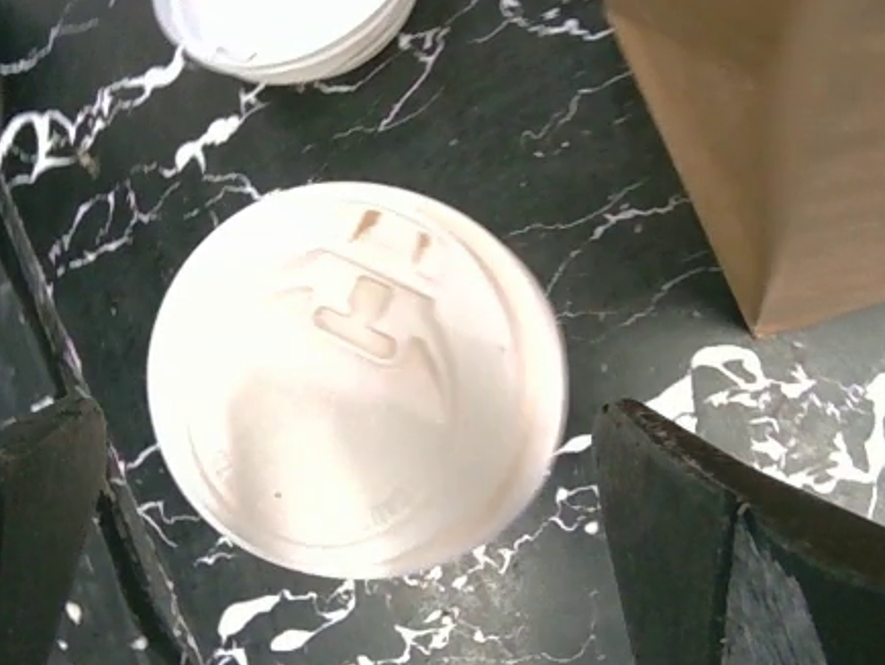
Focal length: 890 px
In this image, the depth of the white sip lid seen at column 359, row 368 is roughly 184 mm.
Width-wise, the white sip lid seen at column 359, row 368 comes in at 90 mm.
